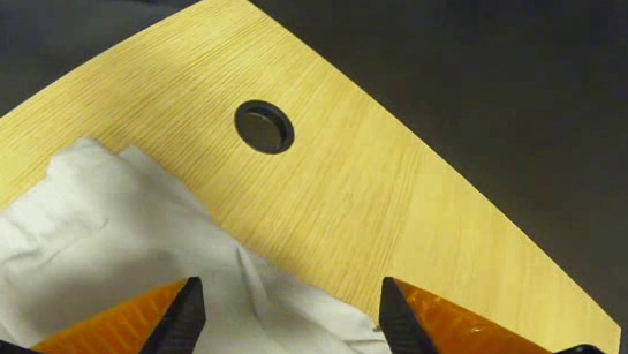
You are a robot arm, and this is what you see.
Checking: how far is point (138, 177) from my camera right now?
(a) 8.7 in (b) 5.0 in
a

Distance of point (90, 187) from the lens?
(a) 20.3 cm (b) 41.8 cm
a

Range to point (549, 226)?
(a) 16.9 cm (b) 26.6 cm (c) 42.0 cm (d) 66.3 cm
c

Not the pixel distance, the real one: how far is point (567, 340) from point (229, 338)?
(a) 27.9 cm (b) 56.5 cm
b

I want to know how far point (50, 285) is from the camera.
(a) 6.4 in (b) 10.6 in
a

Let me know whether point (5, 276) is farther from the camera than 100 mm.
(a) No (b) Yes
b

